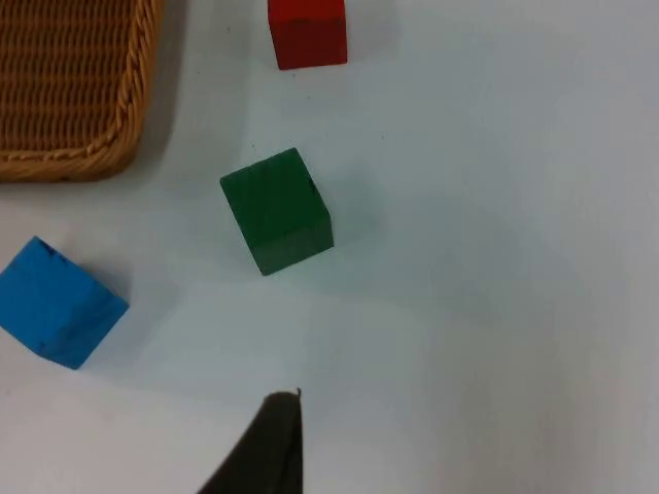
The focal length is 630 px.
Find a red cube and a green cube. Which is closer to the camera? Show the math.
Red cube: pixel (307, 31), depth ~ 40.5 cm
Green cube: pixel (276, 211), depth ~ 35.0 cm
Compare the depths: 35.0 < 40.5
Closer: green cube
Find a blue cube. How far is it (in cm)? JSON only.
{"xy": [55, 301], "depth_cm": 34.0}
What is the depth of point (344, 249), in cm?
39.3
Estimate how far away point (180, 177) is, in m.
0.418
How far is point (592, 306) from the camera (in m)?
0.371
